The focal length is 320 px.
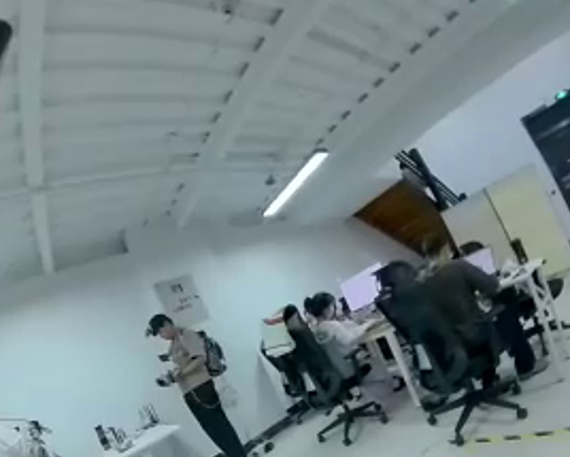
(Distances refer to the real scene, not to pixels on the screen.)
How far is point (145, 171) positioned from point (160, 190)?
431mm

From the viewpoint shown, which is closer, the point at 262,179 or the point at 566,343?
the point at 566,343

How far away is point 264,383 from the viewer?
3475mm

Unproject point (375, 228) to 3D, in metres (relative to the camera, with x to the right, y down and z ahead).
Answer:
(1.727, -0.044, 6.256)

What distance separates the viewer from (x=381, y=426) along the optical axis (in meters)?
2.18

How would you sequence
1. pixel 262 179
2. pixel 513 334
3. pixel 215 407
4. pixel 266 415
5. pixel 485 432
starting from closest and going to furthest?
pixel 485 432 → pixel 513 334 → pixel 215 407 → pixel 266 415 → pixel 262 179

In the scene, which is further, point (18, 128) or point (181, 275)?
point (181, 275)

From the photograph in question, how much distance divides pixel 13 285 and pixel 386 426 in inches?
152.06

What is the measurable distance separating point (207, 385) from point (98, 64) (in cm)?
256.8

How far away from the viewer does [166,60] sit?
82.82 inches

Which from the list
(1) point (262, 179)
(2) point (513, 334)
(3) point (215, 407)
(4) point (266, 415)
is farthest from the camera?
(1) point (262, 179)

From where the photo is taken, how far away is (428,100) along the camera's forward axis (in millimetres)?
3617

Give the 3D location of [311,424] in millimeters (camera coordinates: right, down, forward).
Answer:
(311, 2040, 2958)

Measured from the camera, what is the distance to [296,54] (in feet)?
8.66

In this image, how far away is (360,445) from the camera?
1992mm

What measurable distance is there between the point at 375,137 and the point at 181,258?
2.79 metres

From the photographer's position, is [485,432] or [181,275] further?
[181,275]

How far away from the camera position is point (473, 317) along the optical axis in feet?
5.50

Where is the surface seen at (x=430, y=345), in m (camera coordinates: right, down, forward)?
(0.845, 0.619, 1.664)

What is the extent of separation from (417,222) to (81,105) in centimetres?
530.4

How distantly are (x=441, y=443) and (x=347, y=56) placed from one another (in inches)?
122.85

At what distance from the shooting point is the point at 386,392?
2915 mm

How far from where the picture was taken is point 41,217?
2.29m
